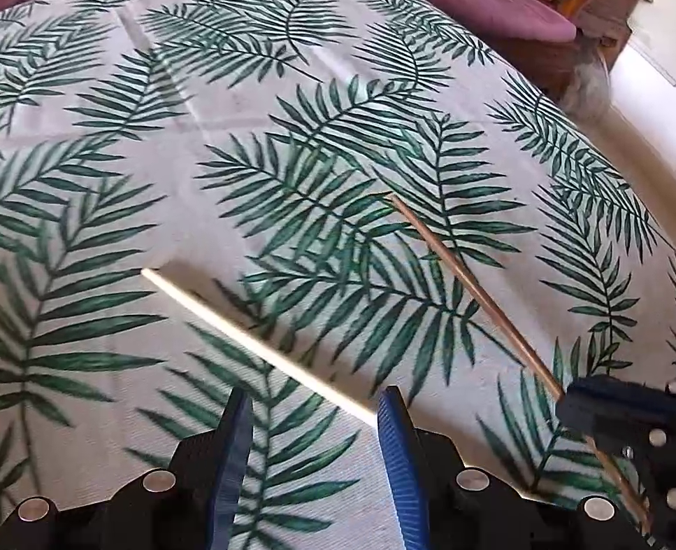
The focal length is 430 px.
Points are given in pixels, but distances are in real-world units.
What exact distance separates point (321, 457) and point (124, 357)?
3.29 inches

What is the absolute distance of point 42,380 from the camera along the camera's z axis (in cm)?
13.5

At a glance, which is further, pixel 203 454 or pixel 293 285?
pixel 293 285

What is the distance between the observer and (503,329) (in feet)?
0.617

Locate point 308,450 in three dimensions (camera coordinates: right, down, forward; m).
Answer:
(-0.010, 0.062, 0.144)

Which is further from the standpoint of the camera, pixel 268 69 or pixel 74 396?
pixel 268 69

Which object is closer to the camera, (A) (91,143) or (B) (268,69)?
(A) (91,143)

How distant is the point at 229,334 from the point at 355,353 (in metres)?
0.050

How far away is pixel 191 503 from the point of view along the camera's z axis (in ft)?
0.240

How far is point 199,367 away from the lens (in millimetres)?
153

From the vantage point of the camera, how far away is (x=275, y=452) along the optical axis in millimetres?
142

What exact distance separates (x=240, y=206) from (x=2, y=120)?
0.605 ft

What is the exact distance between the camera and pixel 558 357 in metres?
0.186

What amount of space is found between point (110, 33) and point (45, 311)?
0.249 meters

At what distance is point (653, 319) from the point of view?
0.216m

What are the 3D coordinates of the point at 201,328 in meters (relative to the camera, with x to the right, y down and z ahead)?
(-0.053, 0.021, 0.161)

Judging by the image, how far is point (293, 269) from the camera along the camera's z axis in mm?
184

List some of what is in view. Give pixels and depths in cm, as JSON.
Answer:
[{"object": "leaf-print cloth", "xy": [73, 151], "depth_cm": 19.6}, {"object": "pale chopstick", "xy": [258, 351], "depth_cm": 15.8}, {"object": "brown chopstick", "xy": [465, 281], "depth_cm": 18.6}]
